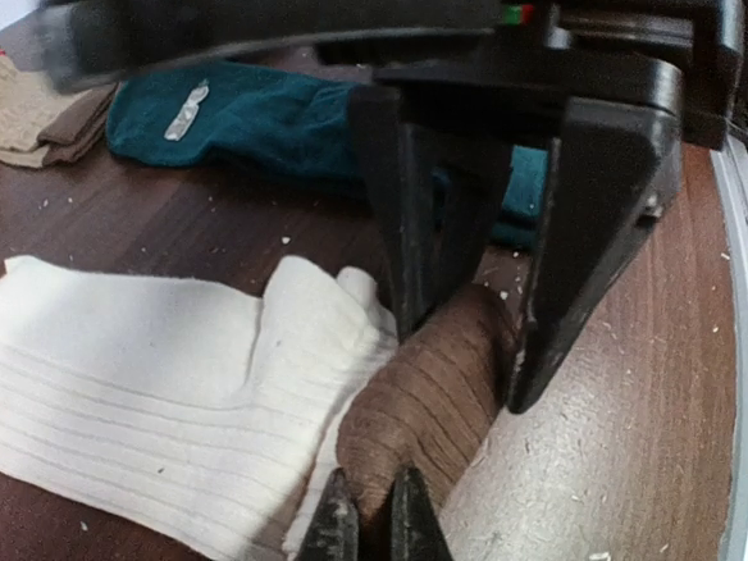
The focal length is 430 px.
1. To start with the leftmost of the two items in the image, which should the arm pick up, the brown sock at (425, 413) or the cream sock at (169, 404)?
The cream sock
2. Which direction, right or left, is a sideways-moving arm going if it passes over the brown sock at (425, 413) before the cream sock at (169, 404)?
Left
